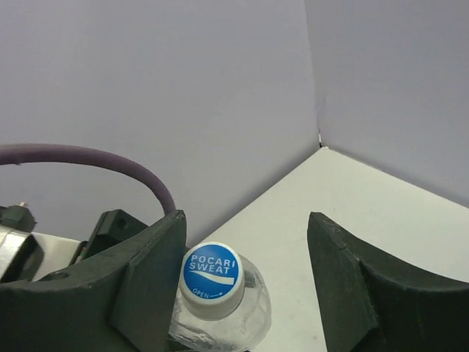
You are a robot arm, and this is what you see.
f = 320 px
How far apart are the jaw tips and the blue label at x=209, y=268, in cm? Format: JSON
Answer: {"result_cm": 2.9}
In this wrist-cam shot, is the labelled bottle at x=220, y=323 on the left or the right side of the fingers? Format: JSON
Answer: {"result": "left"}
